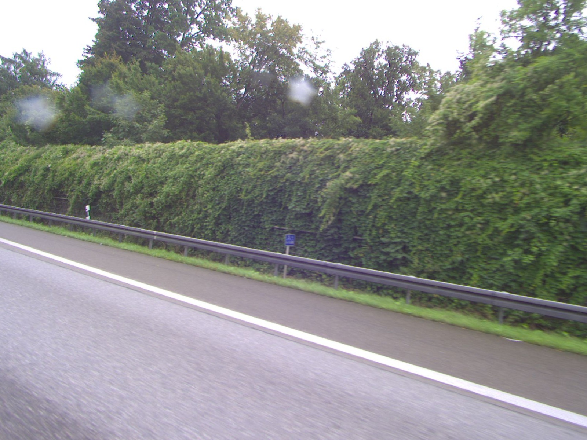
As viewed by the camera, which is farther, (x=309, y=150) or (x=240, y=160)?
(x=240, y=160)

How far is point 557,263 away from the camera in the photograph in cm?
829

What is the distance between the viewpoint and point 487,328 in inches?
284

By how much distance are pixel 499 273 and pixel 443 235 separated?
1.63m

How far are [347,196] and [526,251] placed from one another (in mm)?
4885

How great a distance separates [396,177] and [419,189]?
804 mm

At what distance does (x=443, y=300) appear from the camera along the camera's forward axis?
1014cm

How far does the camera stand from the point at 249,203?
1345 cm

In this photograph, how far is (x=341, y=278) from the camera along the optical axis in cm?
1176

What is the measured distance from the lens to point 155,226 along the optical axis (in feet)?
53.1

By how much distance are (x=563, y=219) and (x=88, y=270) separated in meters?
11.0

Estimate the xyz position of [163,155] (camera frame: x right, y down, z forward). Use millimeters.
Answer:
(-5796, -2761, 16258)

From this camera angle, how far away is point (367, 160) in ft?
36.9

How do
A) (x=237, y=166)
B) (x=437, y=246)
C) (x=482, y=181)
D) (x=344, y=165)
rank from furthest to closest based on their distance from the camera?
(x=237, y=166)
(x=344, y=165)
(x=437, y=246)
(x=482, y=181)

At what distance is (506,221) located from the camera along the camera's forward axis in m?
9.12

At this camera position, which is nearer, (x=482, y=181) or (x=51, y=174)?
(x=482, y=181)

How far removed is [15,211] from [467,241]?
2210 centimetres

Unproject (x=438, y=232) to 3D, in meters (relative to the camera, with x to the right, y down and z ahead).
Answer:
(4.03, 0.34, 10.00)

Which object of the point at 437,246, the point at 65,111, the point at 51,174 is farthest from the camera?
the point at 65,111

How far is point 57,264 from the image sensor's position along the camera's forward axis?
27.5ft

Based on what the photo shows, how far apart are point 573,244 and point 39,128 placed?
2662 centimetres

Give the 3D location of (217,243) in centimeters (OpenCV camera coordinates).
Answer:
(-248, 75, 1184)

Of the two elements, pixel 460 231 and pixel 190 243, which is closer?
pixel 460 231
